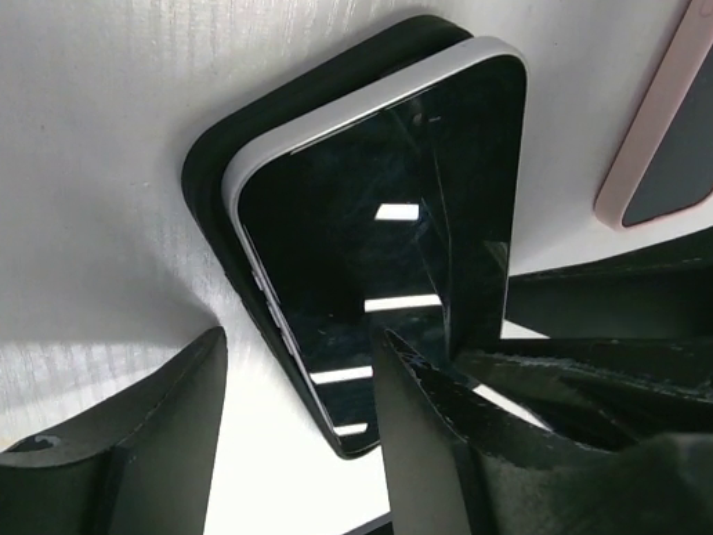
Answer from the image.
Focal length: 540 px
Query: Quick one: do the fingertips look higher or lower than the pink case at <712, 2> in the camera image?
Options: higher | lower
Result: lower
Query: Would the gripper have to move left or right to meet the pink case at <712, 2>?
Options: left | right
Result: right
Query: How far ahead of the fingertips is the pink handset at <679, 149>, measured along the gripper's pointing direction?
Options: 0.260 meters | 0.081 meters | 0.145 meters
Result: 0.081 meters
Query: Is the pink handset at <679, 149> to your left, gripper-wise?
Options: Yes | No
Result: No
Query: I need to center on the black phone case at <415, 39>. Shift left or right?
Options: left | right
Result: right
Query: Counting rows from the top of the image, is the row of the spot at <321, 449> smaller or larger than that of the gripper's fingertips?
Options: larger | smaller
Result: larger
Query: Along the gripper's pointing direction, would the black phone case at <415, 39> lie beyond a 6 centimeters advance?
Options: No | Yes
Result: No
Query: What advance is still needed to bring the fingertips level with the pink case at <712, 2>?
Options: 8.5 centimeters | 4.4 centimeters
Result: 8.5 centimeters
